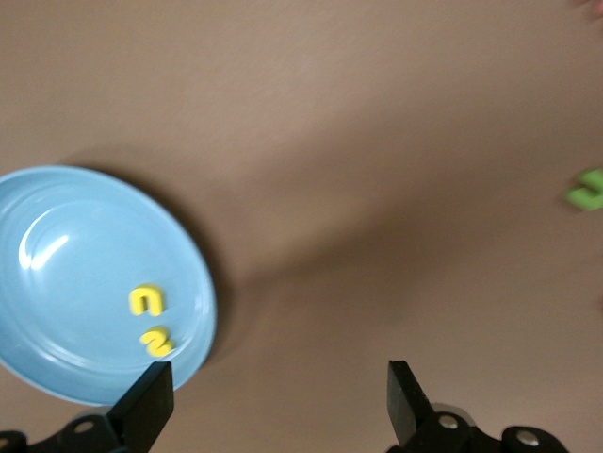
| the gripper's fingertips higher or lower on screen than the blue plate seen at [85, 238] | lower |
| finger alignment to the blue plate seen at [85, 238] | 6.1 in left; 1.8 in up |
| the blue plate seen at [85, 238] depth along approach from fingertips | 4.5 in |
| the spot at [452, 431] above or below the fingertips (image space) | below |
